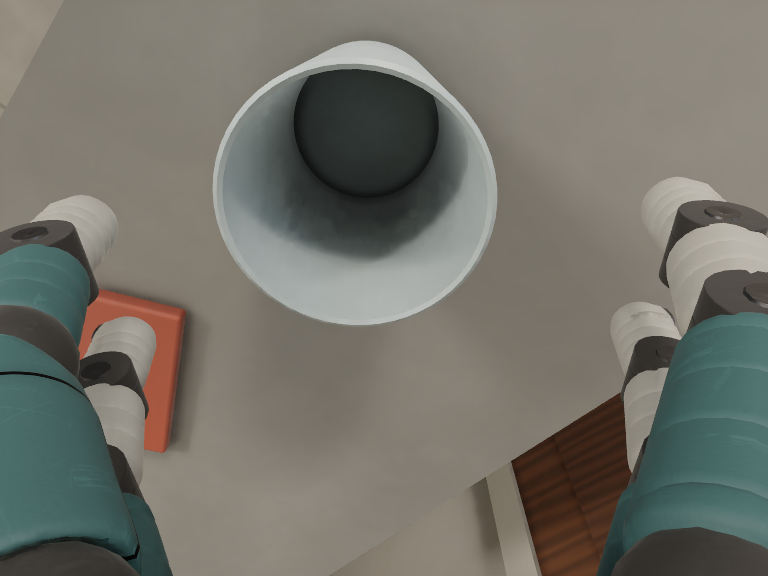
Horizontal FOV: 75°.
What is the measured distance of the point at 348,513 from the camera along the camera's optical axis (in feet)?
1.408

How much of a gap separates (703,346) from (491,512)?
133.1 centimetres

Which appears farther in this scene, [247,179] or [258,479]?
[258,479]

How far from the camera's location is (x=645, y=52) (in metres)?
0.244

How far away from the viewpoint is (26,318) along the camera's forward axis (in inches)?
2.98

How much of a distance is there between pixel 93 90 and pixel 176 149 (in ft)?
0.153

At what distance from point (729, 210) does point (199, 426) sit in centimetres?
36.6

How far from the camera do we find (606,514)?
95.5 centimetres

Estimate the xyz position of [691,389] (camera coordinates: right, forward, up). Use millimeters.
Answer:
(38, 61, -12)

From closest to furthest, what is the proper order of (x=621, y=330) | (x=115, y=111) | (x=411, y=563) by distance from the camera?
(x=621, y=330), (x=115, y=111), (x=411, y=563)

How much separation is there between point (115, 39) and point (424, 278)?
0.194 m

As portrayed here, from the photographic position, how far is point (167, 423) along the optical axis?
1.176 ft

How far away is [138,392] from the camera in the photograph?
0.126m

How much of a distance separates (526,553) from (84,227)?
112.5 cm

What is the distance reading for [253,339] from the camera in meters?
0.334

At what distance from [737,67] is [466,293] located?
181 millimetres

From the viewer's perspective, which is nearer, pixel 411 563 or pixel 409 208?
pixel 409 208

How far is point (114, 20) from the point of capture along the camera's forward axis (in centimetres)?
23.7

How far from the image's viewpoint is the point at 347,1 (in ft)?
0.765

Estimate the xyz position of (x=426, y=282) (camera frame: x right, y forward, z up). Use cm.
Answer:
(1.6, 18.6, 0.2)

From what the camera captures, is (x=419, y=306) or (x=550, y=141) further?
(x=550, y=141)

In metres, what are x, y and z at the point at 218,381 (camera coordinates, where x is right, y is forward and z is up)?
(-0.117, 0.353, -0.066)

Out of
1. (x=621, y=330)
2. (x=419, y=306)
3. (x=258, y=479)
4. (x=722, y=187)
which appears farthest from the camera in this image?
(x=258, y=479)
